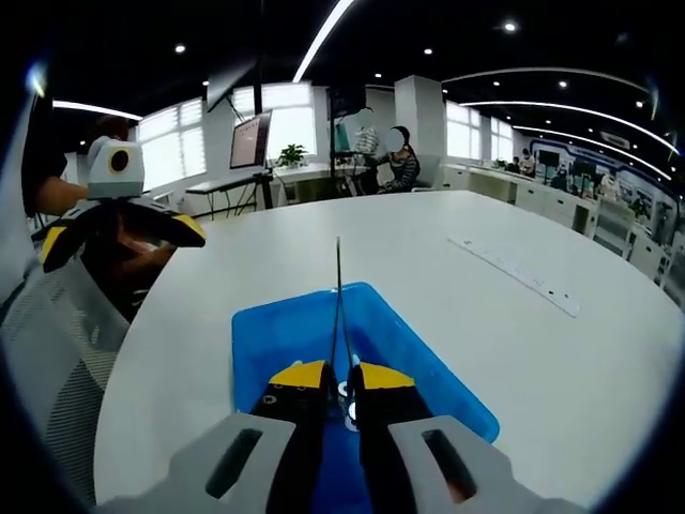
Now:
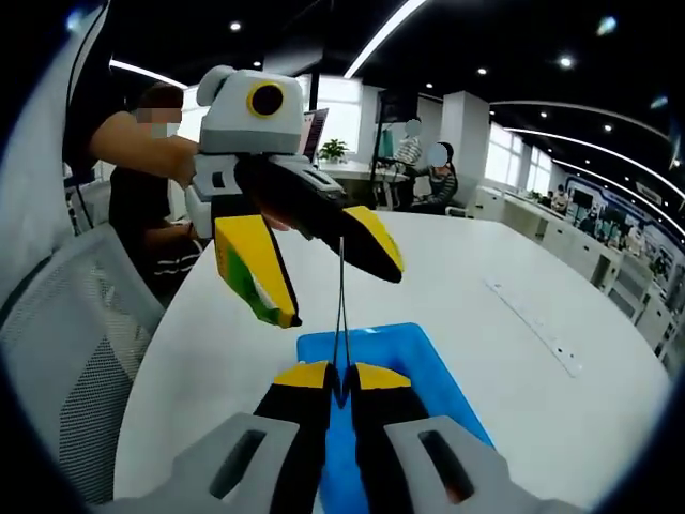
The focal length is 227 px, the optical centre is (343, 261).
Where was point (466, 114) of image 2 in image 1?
[418, 96]
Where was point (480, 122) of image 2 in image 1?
[434, 102]
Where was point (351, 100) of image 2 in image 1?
[302, 103]
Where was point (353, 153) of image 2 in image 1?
[313, 155]
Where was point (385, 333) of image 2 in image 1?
[334, 299]
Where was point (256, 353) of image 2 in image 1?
[212, 348]
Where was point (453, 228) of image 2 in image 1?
[416, 202]
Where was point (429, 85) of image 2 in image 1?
[378, 74]
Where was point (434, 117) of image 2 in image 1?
[388, 106]
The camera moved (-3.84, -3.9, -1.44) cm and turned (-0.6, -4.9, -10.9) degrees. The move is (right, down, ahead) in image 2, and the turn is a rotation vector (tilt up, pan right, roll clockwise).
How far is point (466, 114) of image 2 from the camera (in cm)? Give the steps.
Match in image 1: (418, 96)
Lens distortion: too large to triangulate
Depth ≈ 301.3 cm
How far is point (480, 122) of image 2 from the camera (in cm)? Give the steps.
Match in image 1: (434, 102)
Lens distortion: too large to triangulate
Depth ≈ 310.2 cm
